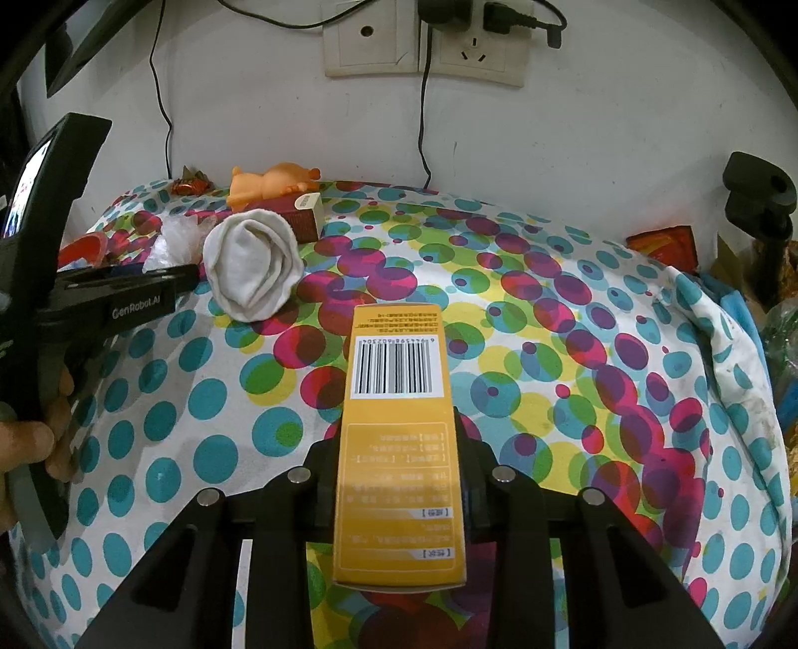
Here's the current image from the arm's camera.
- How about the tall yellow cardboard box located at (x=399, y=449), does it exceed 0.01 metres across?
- yes
